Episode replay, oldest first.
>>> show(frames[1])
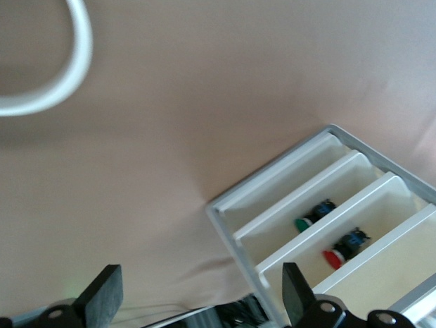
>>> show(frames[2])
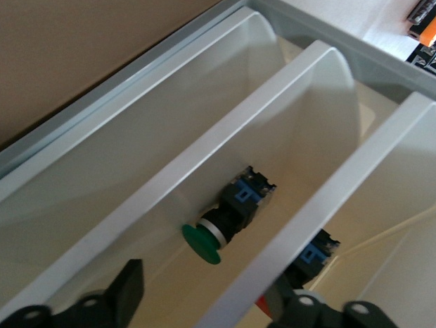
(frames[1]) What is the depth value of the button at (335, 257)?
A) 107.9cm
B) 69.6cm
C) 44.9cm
C
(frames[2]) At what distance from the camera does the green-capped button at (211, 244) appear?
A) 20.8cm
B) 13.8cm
A
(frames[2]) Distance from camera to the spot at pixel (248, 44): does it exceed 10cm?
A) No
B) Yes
B
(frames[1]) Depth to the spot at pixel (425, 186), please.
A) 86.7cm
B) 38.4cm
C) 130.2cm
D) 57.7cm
B
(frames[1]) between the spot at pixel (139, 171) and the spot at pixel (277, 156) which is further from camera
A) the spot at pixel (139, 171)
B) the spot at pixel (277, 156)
B
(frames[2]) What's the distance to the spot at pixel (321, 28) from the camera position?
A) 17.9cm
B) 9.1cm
A
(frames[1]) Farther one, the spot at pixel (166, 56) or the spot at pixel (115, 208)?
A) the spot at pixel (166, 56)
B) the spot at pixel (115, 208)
B
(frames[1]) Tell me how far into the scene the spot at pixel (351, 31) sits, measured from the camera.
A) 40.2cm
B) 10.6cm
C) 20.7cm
A
